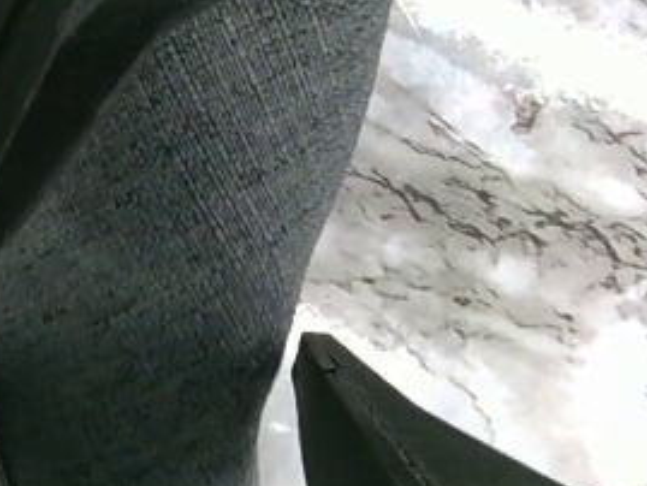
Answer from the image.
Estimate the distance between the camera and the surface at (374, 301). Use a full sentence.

The estimated depth of the surface at (374, 301) from the camera is 19.1 centimetres.

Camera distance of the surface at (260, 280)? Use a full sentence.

By my estimate, the surface at (260, 280) is 14.0 centimetres from the camera.

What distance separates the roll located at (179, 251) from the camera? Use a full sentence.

The camera sees the roll located at (179, 251) at a depth of 13.3 centimetres.

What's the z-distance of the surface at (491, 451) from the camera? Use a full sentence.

In this image, the depth of the surface at (491, 451) is roughly 10.1 centimetres.

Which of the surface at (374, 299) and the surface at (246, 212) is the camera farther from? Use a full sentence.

Seen from the camera, of the surface at (374, 299) and the surface at (246, 212) the further one is the surface at (374, 299).

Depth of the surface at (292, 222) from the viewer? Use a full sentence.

Relative to the camera, the surface at (292, 222) sits at a depth of 14.0 centimetres.

